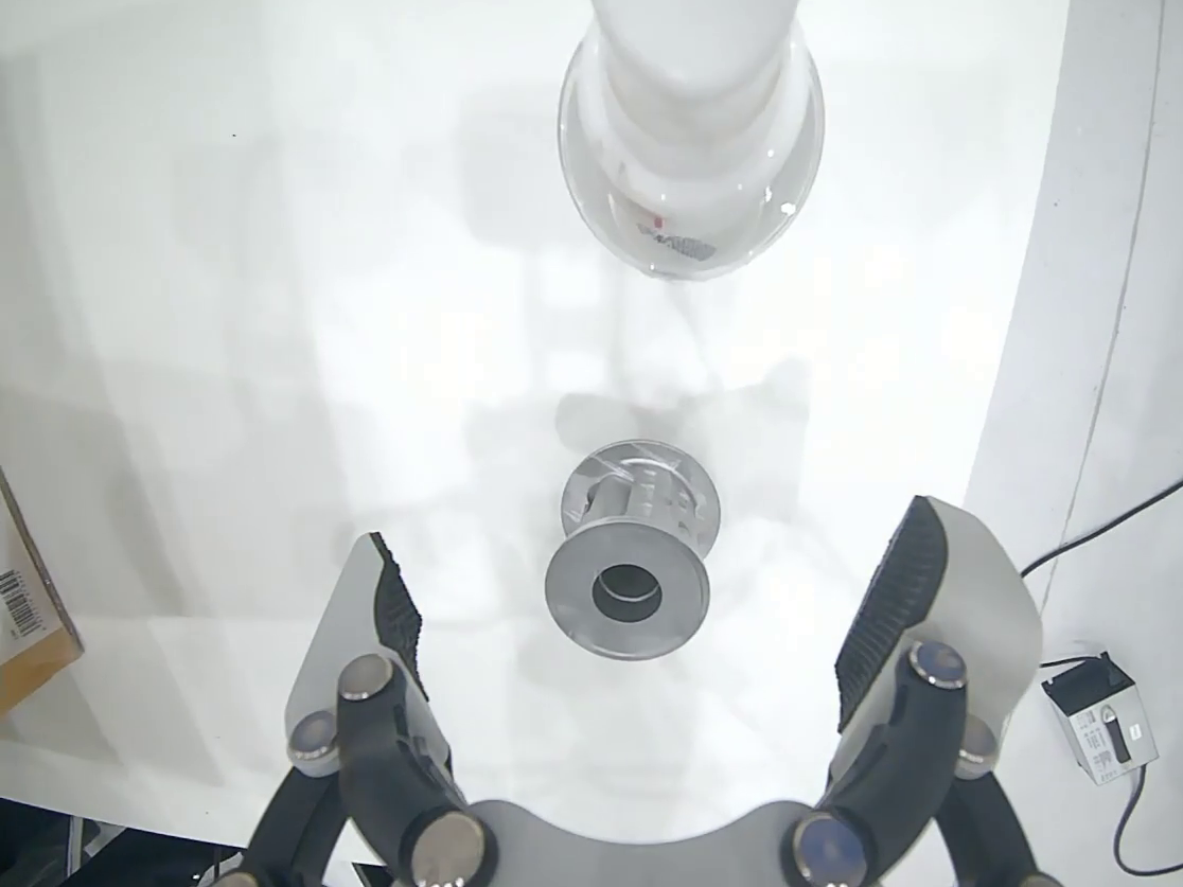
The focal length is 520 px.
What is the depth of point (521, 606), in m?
0.224
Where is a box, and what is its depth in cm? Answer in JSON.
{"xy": [1099, 709], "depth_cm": 85.3}
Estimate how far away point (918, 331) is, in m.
0.172
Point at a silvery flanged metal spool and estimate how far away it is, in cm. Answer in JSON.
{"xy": [629, 592], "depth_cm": 14.7}
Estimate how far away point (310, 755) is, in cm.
7.2
